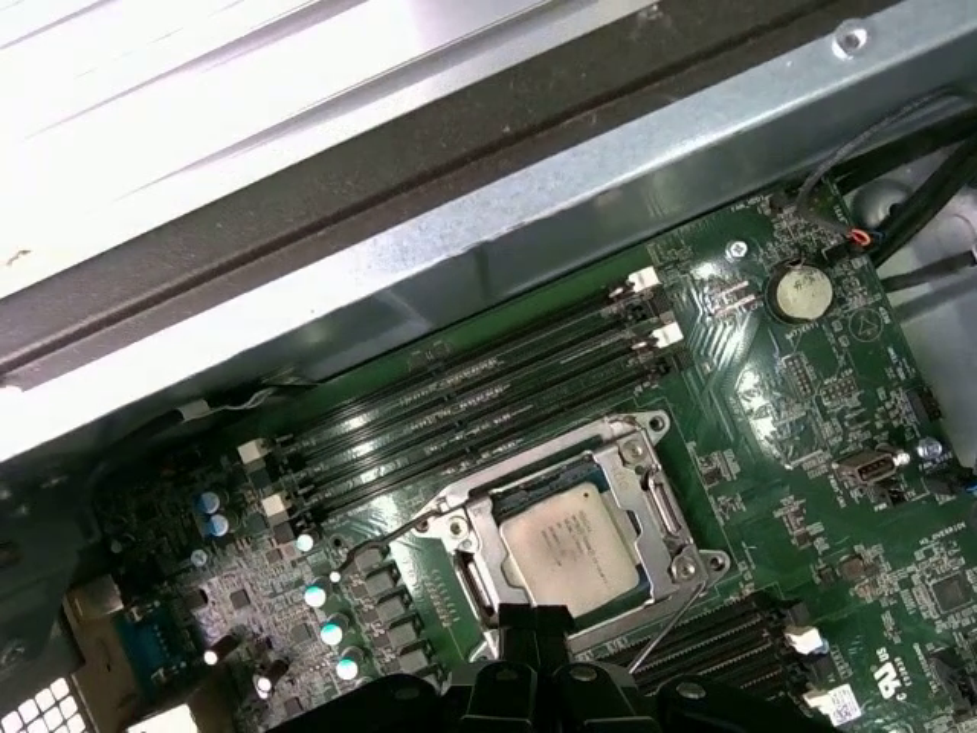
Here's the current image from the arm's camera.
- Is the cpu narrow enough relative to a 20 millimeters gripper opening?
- no
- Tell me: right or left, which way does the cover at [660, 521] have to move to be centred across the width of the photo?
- left
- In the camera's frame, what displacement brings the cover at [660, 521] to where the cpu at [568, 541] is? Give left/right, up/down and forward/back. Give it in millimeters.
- 33 millimeters left; 7 millimeters down; 1 millimeter back
